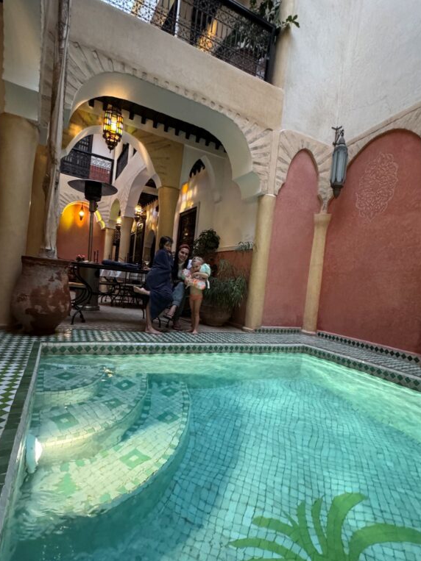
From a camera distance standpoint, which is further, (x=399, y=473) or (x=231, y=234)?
(x=231, y=234)

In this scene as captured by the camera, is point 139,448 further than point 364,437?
No

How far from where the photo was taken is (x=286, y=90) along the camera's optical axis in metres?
6.96

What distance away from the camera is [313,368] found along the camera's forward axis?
4993 mm

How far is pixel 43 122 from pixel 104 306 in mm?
4687

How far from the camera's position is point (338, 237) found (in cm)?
703

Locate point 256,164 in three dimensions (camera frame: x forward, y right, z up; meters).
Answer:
(6.75, 0.90, 2.28)

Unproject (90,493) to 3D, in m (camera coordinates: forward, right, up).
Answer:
(1.69, -0.61, -1.10)

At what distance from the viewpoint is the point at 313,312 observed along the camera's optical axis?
729 centimetres

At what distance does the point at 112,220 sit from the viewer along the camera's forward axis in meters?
17.1

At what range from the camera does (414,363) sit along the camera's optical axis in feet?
17.1

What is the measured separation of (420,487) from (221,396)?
1807 millimetres

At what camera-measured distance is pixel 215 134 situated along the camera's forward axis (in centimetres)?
700

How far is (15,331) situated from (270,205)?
4.99 meters

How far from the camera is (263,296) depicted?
22.6 feet

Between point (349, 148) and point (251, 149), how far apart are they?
2.09m

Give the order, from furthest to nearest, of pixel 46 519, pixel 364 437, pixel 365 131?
pixel 365 131
pixel 364 437
pixel 46 519

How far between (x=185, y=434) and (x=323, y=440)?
110 centimetres

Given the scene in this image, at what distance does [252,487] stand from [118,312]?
619 cm

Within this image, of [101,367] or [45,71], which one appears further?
[45,71]

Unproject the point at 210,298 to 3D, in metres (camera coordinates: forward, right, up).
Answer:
(6.95, 0.01, -0.37)

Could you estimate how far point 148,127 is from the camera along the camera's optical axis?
29.6 ft

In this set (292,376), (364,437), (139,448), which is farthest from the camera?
(292,376)
